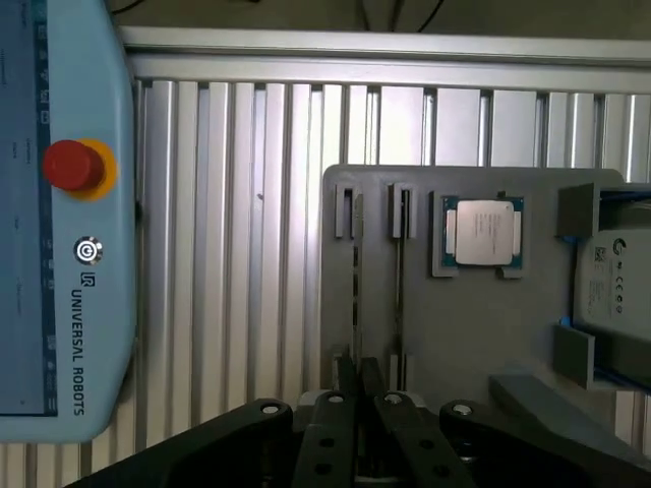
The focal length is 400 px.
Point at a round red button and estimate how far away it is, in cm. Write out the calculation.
Position in the image: (73, 168)
Edges: (73, 140), (73, 190)
Size in pixels = 190 - 140 = 50 px
Real size ≈ 2.8 cm
Depth = focal length * real size / size in pixels = 400 * 2.8 / 50 = 22.4 cm
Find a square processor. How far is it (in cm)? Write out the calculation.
Position in the image: (482, 229)
Edges: (444, 231), (521, 232)
Size in pixels = sqrt((521 - 444)^2 + (232 - 231)^2) = 77 px
Real size ≈ 5.1 cm
Depth = focal length * real size / size in pixels = 400 * 5.1 / 77 = 26.5 cm
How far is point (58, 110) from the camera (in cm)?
23.8
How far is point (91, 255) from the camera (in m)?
0.242
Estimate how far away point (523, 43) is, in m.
0.277
